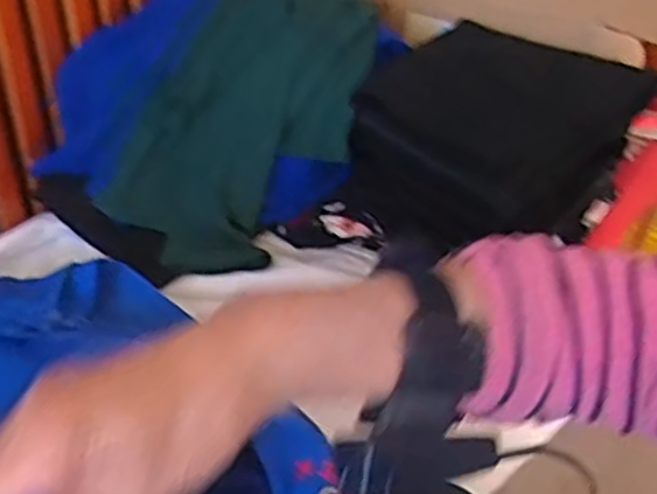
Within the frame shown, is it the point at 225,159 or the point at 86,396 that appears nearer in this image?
the point at 86,396

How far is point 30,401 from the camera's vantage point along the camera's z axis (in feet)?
0.99

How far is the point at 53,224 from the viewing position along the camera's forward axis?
838 mm

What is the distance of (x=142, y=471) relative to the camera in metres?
0.30

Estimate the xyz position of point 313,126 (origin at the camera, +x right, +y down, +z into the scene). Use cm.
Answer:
(-1.5, -12.0, 81.5)

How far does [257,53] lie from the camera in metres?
0.79

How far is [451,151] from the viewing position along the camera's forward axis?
762mm

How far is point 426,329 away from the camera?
333mm

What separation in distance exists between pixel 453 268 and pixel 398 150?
0.45 m

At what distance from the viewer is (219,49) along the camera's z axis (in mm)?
807

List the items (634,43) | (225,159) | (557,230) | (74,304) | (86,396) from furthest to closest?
(634,43) → (557,230) → (225,159) → (74,304) → (86,396)

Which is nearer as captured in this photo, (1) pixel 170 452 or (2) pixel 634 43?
(1) pixel 170 452

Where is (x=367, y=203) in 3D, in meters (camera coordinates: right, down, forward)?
(0.042, -0.047, 0.889)

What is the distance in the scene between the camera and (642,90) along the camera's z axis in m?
0.91

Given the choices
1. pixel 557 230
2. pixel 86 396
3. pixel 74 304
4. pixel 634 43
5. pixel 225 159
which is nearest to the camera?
pixel 86 396

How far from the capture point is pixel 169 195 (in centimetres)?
79.7

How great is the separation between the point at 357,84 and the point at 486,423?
0.50 meters

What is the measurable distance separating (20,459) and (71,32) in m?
0.65

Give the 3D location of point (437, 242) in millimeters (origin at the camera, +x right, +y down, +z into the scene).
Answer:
(114, -5, 860)

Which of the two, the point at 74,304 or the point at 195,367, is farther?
the point at 74,304

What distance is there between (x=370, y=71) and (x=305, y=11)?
88 millimetres

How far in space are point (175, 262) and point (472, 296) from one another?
500mm
